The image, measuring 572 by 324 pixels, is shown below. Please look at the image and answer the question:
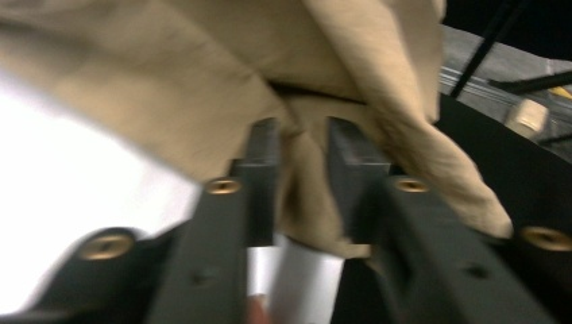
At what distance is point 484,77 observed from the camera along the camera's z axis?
1.077m

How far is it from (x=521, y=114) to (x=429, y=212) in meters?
1.185

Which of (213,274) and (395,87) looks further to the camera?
(395,87)

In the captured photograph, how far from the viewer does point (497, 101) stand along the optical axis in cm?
104.4

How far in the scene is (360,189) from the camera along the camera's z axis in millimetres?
85

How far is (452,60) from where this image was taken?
3.485 ft

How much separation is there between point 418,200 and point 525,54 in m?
1.490

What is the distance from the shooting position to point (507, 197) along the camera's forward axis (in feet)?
0.770

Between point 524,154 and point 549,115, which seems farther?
point 549,115

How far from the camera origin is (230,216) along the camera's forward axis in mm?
69

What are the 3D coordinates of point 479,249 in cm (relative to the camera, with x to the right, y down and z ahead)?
(3.7, 1.7, 5.6)

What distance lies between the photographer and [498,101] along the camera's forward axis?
104.5 cm

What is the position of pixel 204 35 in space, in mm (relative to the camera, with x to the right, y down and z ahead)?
(-42, -64, 149)

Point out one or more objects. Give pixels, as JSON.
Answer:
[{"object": "cloth", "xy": [306, 182]}]

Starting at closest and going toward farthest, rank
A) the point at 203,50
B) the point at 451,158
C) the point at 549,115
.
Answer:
1. the point at 451,158
2. the point at 203,50
3. the point at 549,115

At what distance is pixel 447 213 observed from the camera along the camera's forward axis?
0.066 meters

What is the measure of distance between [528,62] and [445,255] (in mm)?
1474

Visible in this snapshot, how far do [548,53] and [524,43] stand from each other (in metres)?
0.090
